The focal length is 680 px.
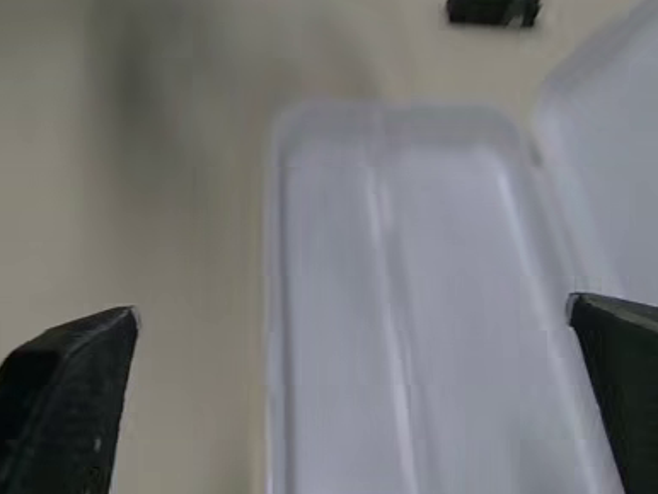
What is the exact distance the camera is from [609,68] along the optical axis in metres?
0.215

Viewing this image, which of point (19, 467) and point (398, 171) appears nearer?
point (19, 467)

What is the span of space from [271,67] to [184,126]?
0.048 m

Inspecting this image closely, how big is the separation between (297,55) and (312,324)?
0.125 m

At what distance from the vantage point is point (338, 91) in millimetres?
261

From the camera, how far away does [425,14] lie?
29.9 centimetres

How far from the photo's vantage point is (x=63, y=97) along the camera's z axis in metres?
0.245

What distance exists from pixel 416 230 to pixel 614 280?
0.202ft

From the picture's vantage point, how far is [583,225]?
0.686ft

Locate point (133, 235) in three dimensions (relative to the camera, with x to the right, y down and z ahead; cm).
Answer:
(-6.3, -0.3, 21.2)

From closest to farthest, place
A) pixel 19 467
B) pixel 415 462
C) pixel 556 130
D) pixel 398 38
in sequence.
1. pixel 19 467
2. pixel 415 462
3. pixel 556 130
4. pixel 398 38

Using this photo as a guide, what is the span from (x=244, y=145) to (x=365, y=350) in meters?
0.089

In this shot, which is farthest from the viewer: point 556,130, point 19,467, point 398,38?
point 398,38

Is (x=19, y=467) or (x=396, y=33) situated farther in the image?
(x=396, y=33)

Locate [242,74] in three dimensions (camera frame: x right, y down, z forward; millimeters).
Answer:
(-34, -68, 262)

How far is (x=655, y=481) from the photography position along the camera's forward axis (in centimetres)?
8.2

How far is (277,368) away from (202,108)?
10.9 cm

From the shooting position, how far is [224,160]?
0.234 meters

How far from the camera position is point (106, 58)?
0.259 metres

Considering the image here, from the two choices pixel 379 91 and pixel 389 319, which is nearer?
pixel 389 319

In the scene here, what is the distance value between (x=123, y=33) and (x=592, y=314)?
0.756 ft

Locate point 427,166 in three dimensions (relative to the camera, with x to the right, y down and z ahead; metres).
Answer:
(0.035, -0.029, 0.241)

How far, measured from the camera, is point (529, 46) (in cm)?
29.1
